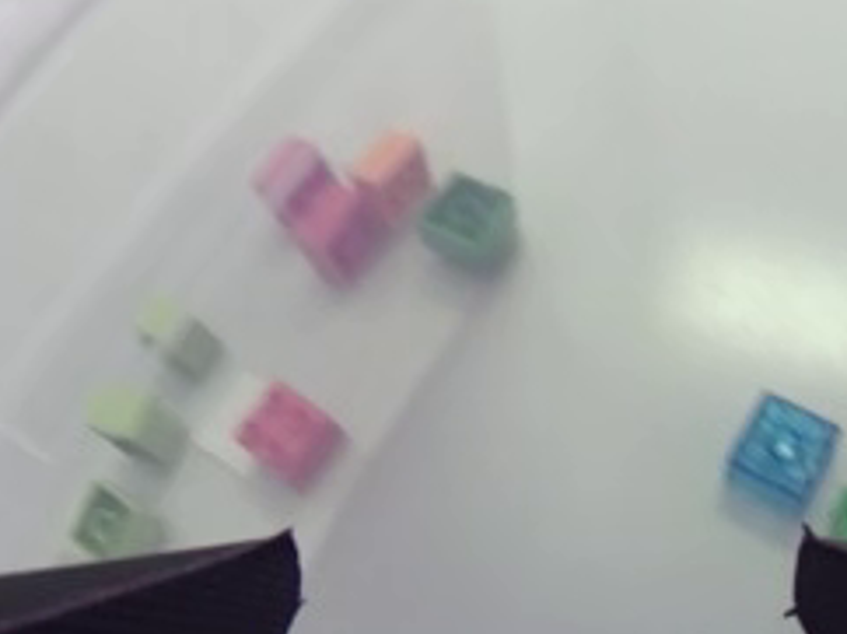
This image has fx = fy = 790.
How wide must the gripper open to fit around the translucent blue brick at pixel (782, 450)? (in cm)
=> 3.1 centimeters
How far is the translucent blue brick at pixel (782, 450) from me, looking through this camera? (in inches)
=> 10.5 inches
